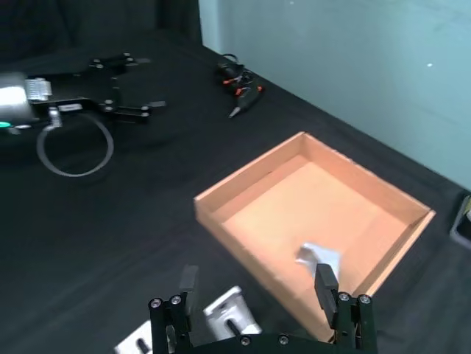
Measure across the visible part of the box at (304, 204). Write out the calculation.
Physical size: about 20.2 cm
Edge pixels: (258, 158), (382, 282)
Apparent size = sqrt((382 - 258)^2 + (282 - 158)^2) = 175 px
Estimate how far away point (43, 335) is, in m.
0.27
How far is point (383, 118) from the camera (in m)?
0.75
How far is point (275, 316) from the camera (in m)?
0.29
